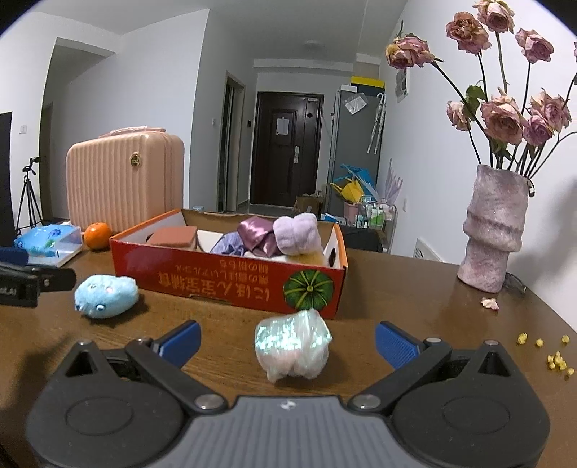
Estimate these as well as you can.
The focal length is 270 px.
Say the depth of the point at (446, 414). Answer in centimetres.
It's 4.5 cm away.
is the point at (241, 363) closer than 40 cm to the camera
Yes.
In this picture, how far from the camera is the iridescent white pouch seen at (292, 344), in centimetres?
It's roughly 20.3 cm from the lens.
What distance is the point at (176, 89) from the camera at, in centimetres?
Somewhere near 223.0 cm.
Tell me the distance between the camera and the point at (133, 261). Answer in centimetres.
Close to 32.3 cm.
how far is it the point at (485, 262) to the iridescent white pouch seen at (292, 344)
Answer in centimetres.
Looks like 43.1 cm.
From the point at (133, 261), how far is the point at (446, 414), in centimetres?
Approximately 37.4 cm.
